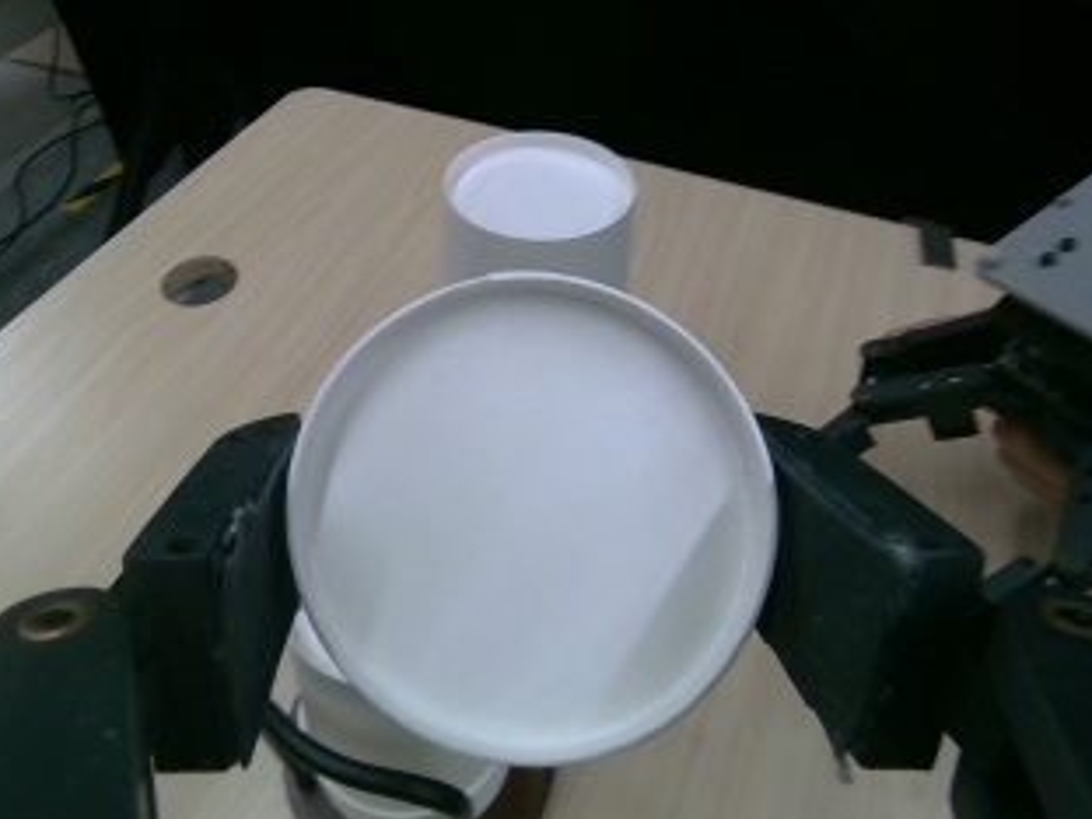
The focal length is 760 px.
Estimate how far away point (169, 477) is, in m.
0.391
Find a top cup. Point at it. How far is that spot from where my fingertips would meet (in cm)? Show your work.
Where the fingertips would meet: pixel (510, 470), depth ~ 11.4 cm
Top cup: pixel (540, 187), depth ~ 21.2 cm
Forward = object depth - fingertip depth = 21.2 - 11.4 = 9.8 cm
Right of the fingertips ~ 1.7 cm
Down from the fingertips ~ -7.3 cm
Distance = sqrt(forward**2 + right**2 + down**2) = sqrt(9.8**2 + 1.7**2 + (-7.3)**2) = 12.3 cm
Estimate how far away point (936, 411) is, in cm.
30.6
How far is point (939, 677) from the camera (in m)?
0.069
